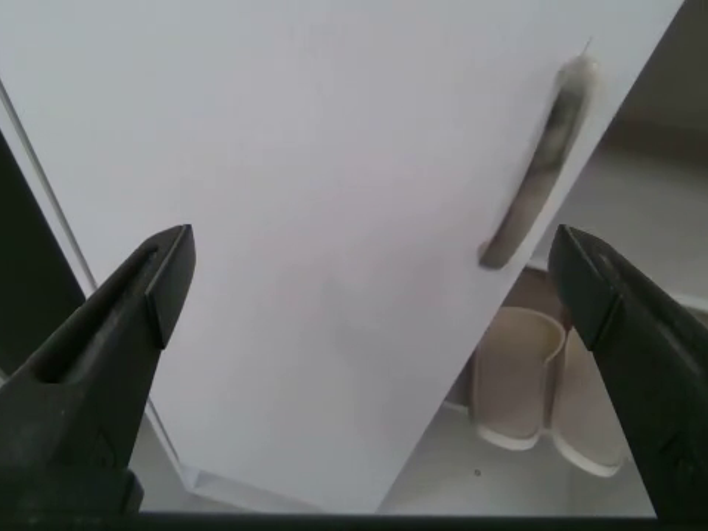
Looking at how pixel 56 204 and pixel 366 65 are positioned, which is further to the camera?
pixel 56 204

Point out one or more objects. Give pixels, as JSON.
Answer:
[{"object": "handle", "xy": [545, 162]}]

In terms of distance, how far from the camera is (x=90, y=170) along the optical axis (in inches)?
11.69

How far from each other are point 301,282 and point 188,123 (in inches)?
4.99

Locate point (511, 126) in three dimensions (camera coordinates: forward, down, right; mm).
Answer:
(223, -64, 72)

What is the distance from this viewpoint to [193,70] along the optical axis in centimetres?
23.5

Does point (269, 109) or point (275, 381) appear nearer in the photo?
point (269, 109)

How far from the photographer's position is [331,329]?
14.33 inches

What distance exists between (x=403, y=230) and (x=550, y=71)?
11.3 centimetres

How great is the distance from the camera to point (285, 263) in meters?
0.321

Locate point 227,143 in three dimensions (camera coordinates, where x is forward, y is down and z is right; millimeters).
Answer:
(263, -67, -69)

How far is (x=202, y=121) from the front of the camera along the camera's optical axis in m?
0.256

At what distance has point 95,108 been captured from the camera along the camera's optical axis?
0.865ft

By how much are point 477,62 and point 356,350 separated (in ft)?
0.769

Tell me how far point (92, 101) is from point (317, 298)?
7.21 inches

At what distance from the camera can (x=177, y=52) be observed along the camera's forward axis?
0.757 feet

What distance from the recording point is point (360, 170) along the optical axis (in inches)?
10.15
